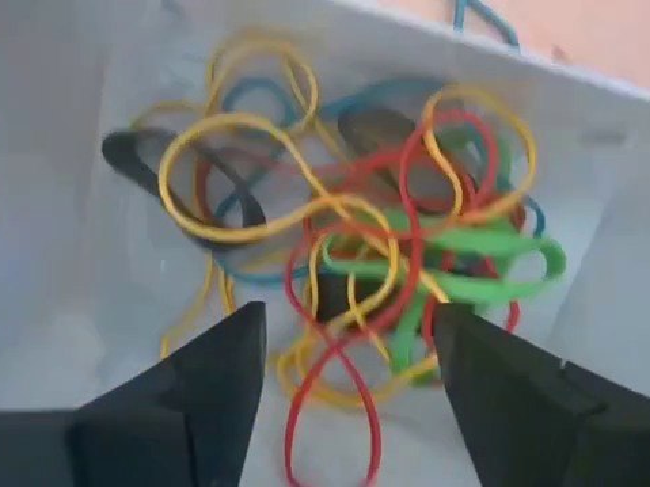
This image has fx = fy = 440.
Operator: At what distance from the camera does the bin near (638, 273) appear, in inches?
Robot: 5.4 in
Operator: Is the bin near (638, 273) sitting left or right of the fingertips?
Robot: Right
